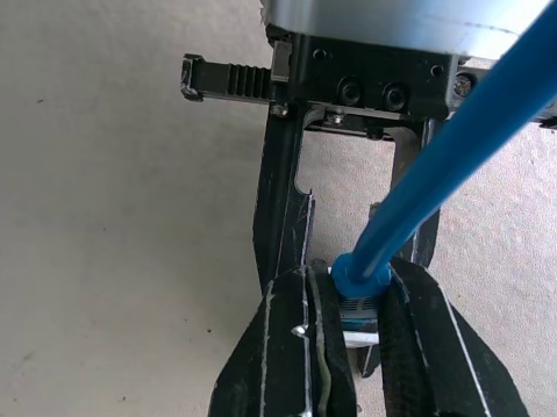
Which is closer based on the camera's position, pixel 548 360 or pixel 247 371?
pixel 247 371

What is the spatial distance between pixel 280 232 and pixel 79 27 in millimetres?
115

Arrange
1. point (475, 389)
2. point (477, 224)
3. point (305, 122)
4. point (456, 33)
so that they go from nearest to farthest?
1. point (475, 389)
2. point (456, 33)
3. point (305, 122)
4. point (477, 224)

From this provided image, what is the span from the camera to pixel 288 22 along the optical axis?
88 millimetres

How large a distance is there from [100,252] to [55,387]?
0.042 m

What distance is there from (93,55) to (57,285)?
0.269 feet

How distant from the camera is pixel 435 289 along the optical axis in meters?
0.074

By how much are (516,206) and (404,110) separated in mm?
77

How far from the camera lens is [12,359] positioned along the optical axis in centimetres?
13.7

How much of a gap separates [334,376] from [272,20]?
67 millimetres

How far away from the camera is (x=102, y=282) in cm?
14.5

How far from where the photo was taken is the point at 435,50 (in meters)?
0.086

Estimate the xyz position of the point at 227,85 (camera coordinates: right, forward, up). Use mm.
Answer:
(-14, 124, 33)

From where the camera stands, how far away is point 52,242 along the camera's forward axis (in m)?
0.149

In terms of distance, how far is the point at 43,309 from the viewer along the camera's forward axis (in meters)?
0.142

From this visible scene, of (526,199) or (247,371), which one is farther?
(526,199)

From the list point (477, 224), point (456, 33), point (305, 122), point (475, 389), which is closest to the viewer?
point (475, 389)

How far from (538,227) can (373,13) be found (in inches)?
4.32

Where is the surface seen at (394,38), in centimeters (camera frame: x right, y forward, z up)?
(2.2, 8.5, 3.2)

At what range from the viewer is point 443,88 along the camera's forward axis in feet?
0.338

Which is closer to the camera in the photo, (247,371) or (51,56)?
(247,371)

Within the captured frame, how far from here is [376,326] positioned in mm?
93

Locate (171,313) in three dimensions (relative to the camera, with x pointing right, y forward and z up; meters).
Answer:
(-0.033, 0.142, -0.032)
